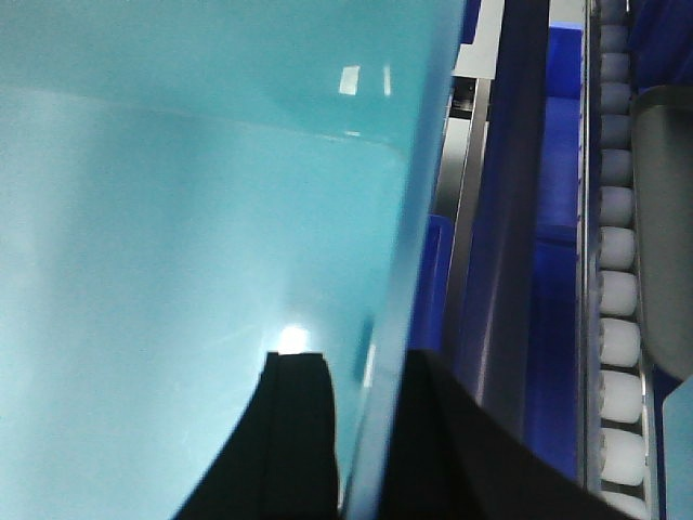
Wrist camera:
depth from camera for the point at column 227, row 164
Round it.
around 22 cm

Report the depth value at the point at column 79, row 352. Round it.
around 20 cm

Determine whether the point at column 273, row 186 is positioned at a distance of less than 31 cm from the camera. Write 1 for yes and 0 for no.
1

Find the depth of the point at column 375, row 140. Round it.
around 24 cm

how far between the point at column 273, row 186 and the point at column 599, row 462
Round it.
around 25 cm

